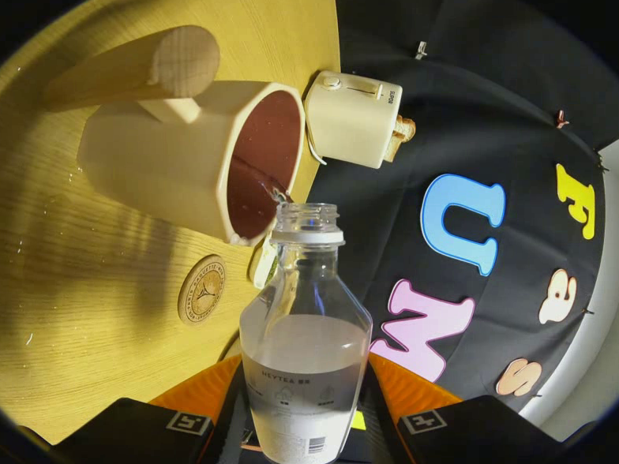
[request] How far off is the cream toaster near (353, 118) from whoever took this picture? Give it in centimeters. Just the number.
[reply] 39.2
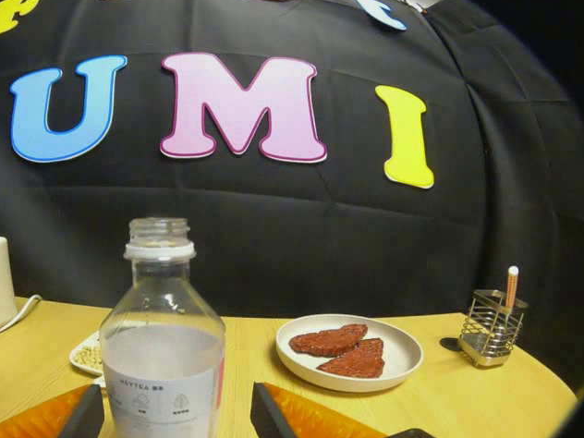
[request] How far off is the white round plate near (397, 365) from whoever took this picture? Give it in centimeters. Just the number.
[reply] 32.6
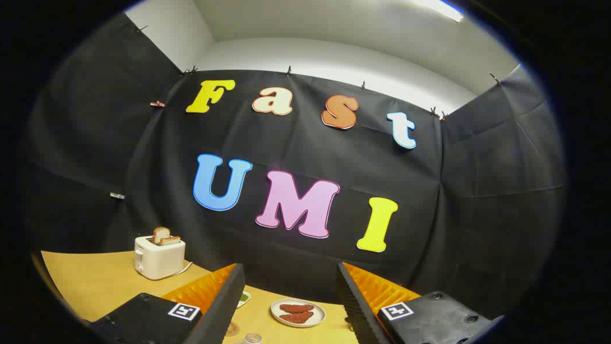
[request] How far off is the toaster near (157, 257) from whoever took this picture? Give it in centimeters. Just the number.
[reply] 43.7
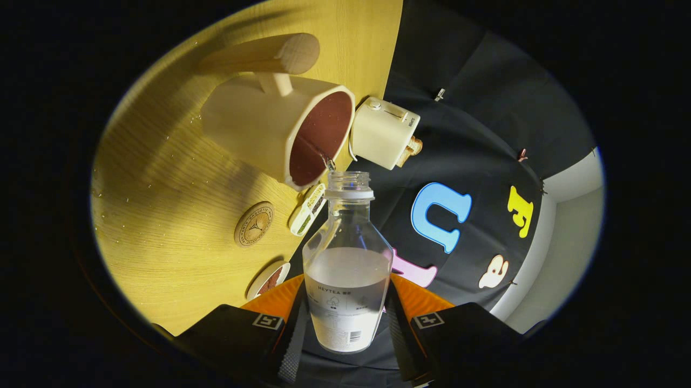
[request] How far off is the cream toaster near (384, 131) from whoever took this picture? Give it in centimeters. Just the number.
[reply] 40.2
